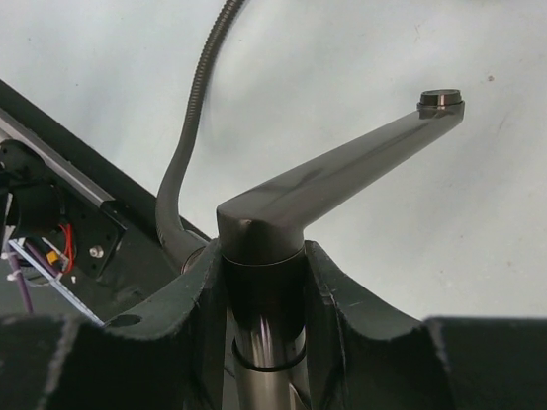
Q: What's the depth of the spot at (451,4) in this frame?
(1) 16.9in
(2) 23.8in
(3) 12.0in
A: (3)
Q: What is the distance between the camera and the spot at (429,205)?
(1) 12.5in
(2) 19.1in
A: (1)
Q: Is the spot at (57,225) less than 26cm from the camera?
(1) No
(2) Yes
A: (1)
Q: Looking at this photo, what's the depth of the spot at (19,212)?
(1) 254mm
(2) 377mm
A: (2)
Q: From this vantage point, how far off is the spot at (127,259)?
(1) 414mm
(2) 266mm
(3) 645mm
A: (1)
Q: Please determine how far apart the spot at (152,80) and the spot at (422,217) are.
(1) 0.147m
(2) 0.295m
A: (2)
